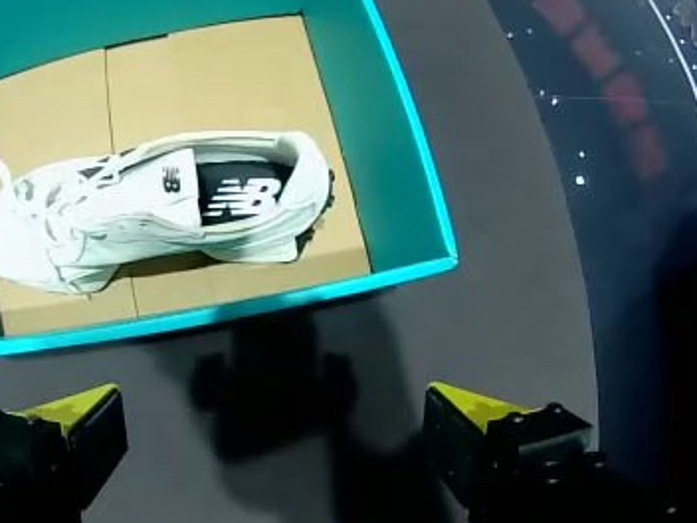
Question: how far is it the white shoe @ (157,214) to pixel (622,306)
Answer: Approx. 57.1cm.

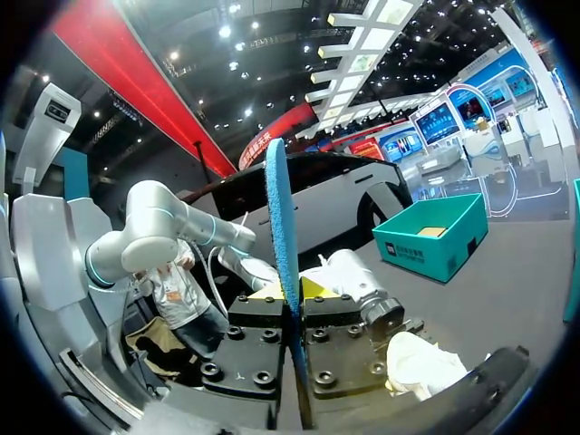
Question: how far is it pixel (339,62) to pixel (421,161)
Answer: Approx. 462.2cm.

